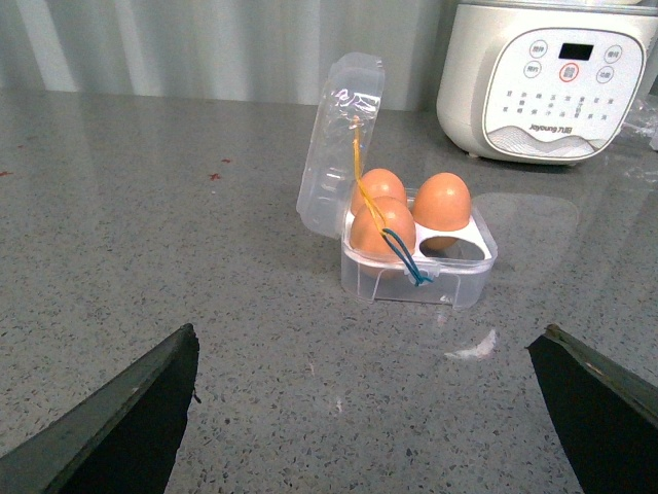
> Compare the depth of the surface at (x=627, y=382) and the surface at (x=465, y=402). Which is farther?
the surface at (x=465, y=402)
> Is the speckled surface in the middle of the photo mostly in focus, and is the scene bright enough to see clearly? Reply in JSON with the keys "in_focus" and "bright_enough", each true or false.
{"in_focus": true, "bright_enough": true}
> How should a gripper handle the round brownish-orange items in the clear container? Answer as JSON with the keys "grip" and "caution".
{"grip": "gentle", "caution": "They look like eggs and could crack, so avoid squeezing or dropping them."}
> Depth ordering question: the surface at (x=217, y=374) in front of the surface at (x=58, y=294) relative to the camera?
yes
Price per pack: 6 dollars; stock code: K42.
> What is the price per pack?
The price per pack is 6 dollars.
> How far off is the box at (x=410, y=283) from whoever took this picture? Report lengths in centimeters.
25.6 cm
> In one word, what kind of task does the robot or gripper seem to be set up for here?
Manipulation
